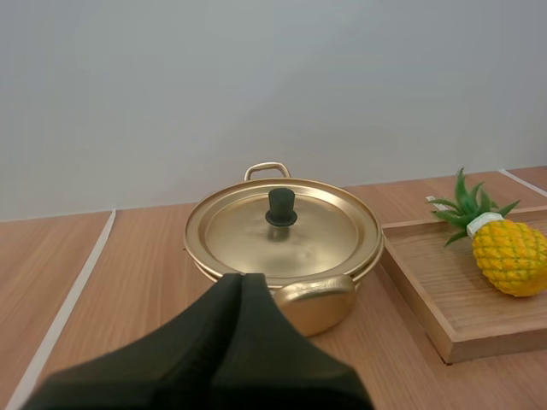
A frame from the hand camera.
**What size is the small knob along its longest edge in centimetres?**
approx. 3.3 cm

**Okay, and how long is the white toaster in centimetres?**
I can't tell, because I don't see any white toaster.

